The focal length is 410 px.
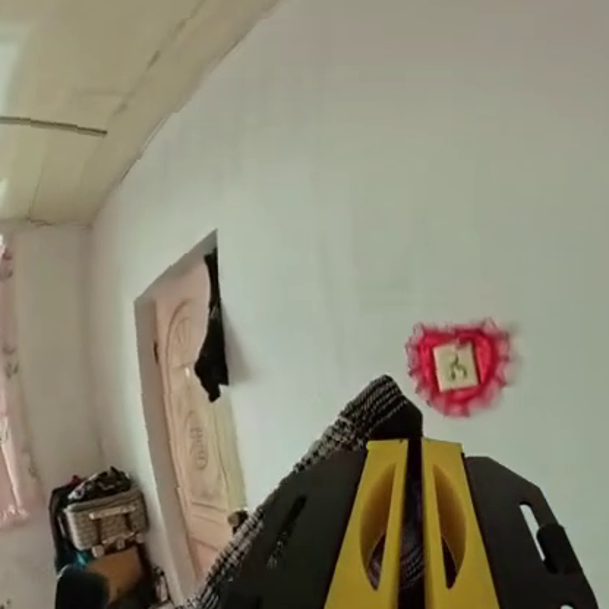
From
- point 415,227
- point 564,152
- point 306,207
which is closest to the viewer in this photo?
point 564,152

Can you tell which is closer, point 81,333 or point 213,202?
point 213,202

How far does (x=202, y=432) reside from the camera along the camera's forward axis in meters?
1.86

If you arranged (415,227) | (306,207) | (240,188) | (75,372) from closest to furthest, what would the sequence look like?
(415,227) < (306,207) < (240,188) < (75,372)

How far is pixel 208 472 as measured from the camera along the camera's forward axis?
1.83 m

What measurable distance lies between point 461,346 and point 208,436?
134.3cm

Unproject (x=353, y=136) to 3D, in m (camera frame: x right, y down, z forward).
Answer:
(0.117, -0.485, 1.183)

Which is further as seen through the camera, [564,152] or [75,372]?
[75,372]

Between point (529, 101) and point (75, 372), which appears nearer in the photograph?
point (529, 101)

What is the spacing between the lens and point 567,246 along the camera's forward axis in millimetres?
705

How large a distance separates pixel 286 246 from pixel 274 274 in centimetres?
9.8

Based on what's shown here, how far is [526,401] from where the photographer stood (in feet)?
2.37

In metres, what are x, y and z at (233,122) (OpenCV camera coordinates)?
(-0.313, -0.760, 1.714)

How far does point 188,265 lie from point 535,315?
159.0 centimetres

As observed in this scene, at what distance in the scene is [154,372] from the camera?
2336mm

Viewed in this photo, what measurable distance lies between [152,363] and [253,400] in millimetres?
1139

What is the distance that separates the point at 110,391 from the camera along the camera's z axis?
275.9cm

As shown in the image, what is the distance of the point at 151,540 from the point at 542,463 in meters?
2.44

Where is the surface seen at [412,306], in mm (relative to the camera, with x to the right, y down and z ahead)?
(250, -1, 966)

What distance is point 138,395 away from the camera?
7.658 feet

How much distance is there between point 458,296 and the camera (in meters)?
0.87

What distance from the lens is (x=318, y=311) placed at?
1213 millimetres

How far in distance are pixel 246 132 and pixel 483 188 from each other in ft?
3.46
